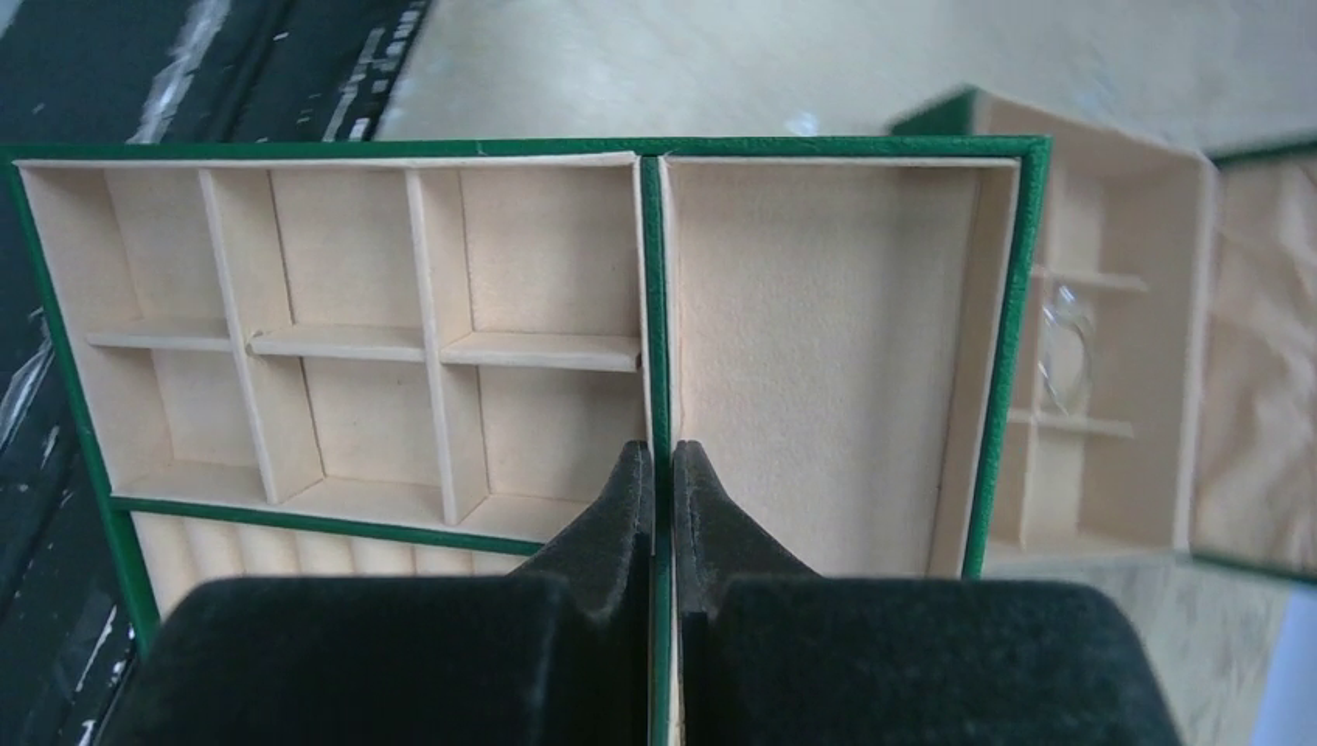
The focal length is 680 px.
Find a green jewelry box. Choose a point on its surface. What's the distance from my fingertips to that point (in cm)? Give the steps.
Where the fingertips would meet: at (663, 453), depth ≈ 15.0 cm
Green jewelry box: at (381, 327), depth ≈ 15.0 cm
Forward = object depth − fingertip depth = 15.0 − 15.0 = 0.0 cm
Right of the fingertips ≈ -6.3 cm
Down from the fingertips ≈ -2.8 cm
Straight-line distance = √(forward² + right² + down²) = √(0.0² + (-6.3)² + (-2.8)²) = 6.9 cm
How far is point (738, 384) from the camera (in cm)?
14.7
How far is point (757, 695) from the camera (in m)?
0.032
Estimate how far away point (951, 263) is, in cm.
13.4
